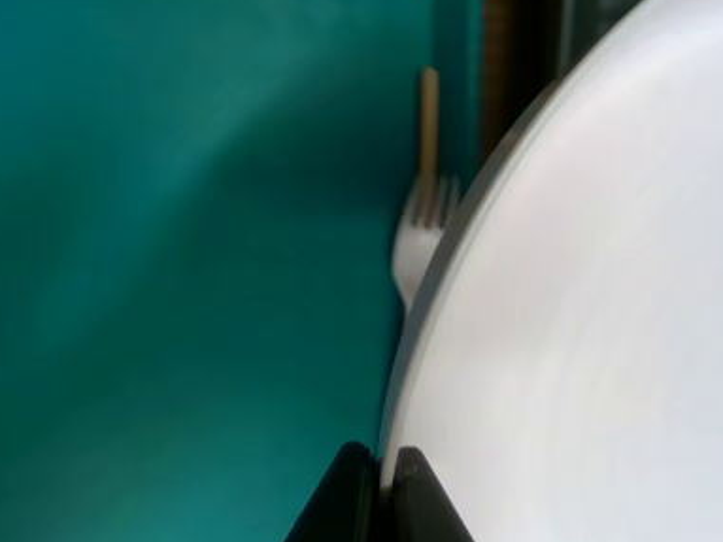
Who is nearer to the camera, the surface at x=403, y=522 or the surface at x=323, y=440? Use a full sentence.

Of the surface at x=403, y=522 and the surface at x=323, y=440, the one in front from the camera's view is the surface at x=403, y=522.

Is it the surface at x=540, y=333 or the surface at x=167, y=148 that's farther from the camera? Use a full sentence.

Of the surface at x=540, y=333 and the surface at x=167, y=148, the one with the larger depth is the surface at x=167, y=148.

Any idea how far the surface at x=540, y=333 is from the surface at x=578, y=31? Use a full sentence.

In the real scene, the surface at x=540, y=333 and the surface at x=578, y=31 are separated by 6.8 inches, point to point.

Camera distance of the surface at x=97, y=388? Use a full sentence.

The range from the camera to the surface at x=97, y=388 is 9.1 inches.

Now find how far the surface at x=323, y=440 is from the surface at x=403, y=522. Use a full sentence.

Going straight from the surface at x=403, y=522 to the surface at x=323, y=440 covers 8.1 inches.

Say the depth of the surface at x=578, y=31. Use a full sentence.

Seen from the camera, the surface at x=578, y=31 lies at a depth of 9.3 inches.

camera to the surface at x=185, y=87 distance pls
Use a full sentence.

The surface at x=185, y=87 has a depth from the camera of 8.9 inches.

